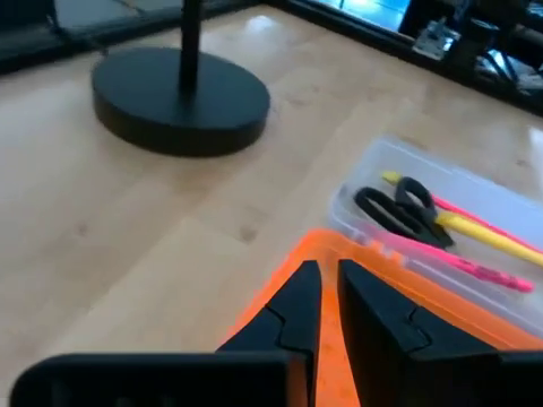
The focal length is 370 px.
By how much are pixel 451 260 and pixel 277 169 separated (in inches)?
6.04

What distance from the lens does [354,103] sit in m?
0.446

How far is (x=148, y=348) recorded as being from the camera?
0.182 meters

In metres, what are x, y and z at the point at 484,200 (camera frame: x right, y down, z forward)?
(0.182, -0.002, 0.302)

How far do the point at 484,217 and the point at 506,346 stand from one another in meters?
0.132

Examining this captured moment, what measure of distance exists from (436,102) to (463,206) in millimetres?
261

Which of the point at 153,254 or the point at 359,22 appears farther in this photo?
the point at 359,22

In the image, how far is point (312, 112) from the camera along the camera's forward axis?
1.323 feet

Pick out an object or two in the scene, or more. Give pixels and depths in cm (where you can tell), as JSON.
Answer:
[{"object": "yellow pencil", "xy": [516, 245], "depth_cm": 28.5}, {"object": "pink pen", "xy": [459, 262]}, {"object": "small scissors", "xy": [401, 208], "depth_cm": 28.0}]

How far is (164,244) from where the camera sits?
231mm

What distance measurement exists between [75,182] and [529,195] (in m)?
0.425

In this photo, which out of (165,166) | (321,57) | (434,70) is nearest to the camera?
(165,166)

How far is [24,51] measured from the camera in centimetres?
32.8

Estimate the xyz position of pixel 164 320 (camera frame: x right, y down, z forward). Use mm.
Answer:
(-56, 61, 195)

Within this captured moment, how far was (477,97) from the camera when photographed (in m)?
0.568

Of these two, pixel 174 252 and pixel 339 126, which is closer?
pixel 174 252

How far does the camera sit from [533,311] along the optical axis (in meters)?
0.250

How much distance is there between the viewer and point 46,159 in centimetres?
26.3
